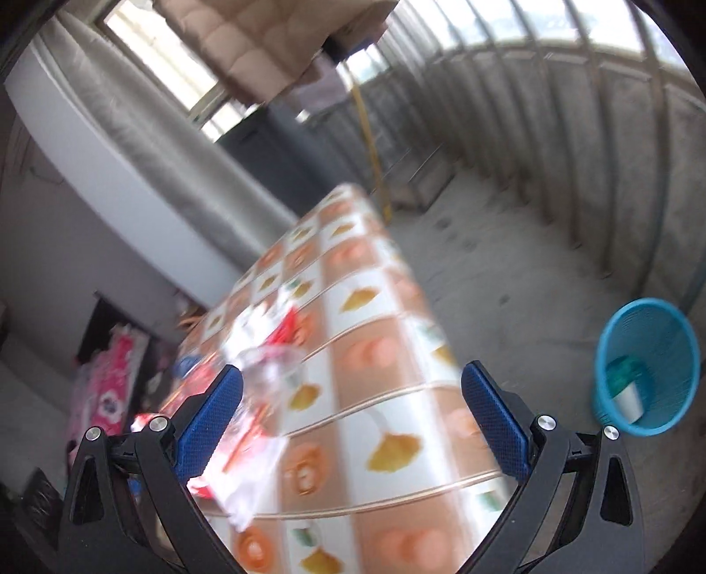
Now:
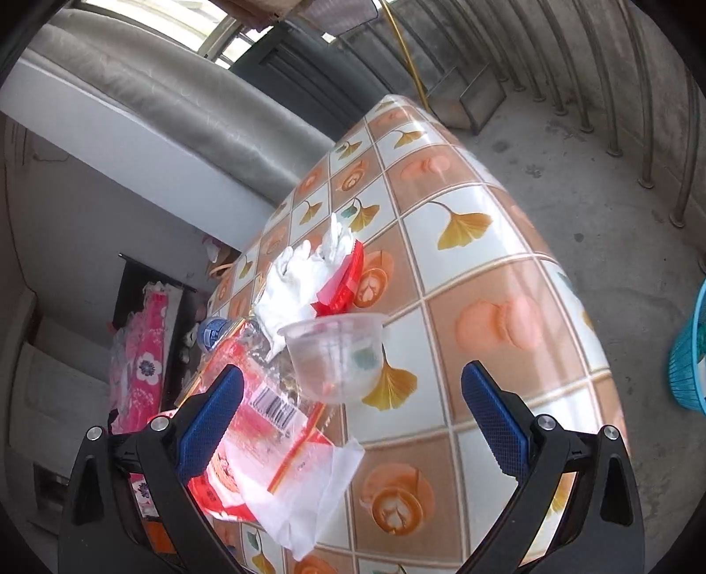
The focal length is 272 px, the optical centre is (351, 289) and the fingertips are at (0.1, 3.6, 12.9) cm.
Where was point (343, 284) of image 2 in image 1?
[281, 334]
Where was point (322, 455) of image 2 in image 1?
[261, 444]
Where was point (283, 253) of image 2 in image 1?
[245, 311]
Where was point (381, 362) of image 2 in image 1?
[300, 383]
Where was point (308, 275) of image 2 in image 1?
[261, 327]
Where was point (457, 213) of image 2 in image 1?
[355, 289]
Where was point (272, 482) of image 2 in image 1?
[226, 465]
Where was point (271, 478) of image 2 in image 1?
[225, 462]
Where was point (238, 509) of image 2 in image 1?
[201, 490]
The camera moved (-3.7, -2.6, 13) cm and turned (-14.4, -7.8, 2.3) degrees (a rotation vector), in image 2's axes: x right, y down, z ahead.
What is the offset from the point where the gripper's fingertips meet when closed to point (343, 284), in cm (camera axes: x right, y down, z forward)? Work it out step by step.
Match in image 1: (281, 334)
Lens distortion: too large to triangulate
Depth ~ 24.1 cm
Right of the camera = (x - centre x) * depth / focal length = (343 - 351) * 24.1 / 272 = -0.7 cm
Down from the camera = (y - centre y) * depth / focal length = (284 - 289) * 24.1 / 272 = -0.4 cm
From the fingertips = (right, down, depth) - fingertips = (-0.7, -0.4, 24.1) - (0.1, 3.6, 12.9) = (-0.8, -4.0, 11.2) cm
Between the fingers? no
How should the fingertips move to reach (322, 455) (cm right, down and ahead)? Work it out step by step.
Match in image 1: (261, 444)
Lens distortion: too large to triangulate
Depth ~ 20.1 cm
Right of the camera ~ -2.5 cm
Down from the camera ~ 14.3 cm
From the fingertips = (right, down, depth) - fingertips = (-2.5, 14.3, 20.1) - (0.1, 3.6, 12.9) = (-2.6, 10.7, 7.2) cm
Between the fingers? no
